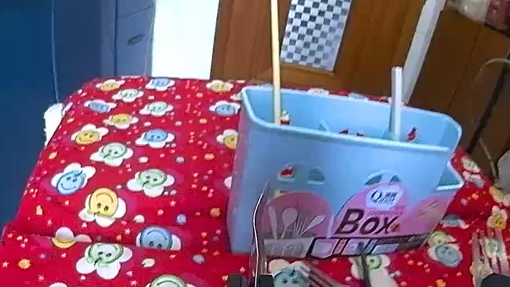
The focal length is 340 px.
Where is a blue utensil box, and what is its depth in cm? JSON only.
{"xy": [348, 186], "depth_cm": 22.5}
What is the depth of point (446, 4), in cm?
107.4
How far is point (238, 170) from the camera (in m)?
0.243
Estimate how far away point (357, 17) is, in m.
1.293
